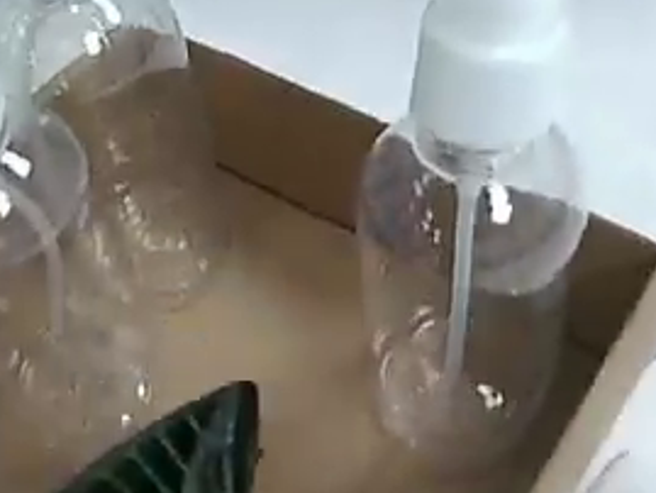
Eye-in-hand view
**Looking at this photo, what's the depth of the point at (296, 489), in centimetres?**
27.5 cm

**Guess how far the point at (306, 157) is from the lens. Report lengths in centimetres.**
30.0 cm

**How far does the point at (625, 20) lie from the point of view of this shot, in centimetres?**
35.8 cm

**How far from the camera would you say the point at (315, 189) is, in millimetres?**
309 mm

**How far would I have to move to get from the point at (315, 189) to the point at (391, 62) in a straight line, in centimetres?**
6.6 cm

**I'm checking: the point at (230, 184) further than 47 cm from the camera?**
no

